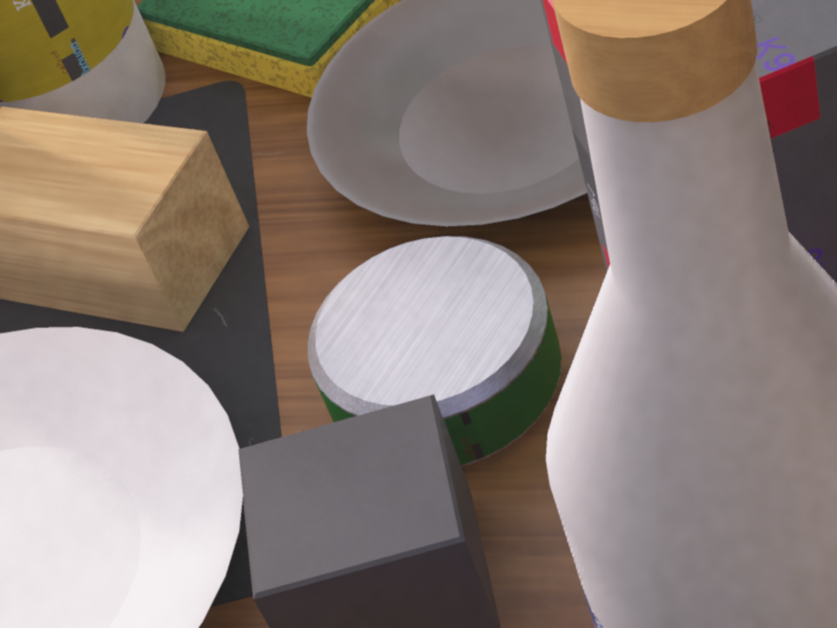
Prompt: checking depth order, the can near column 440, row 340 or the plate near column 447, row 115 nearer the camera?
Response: The can

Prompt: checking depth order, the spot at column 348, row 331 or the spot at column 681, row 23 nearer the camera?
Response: The spot at column 681, row 23

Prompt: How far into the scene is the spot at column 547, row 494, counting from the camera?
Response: Approximately 58.9 centimeters

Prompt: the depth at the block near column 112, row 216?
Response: Approximately 65.4 centimeters

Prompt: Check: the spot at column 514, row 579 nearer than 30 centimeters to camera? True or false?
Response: False

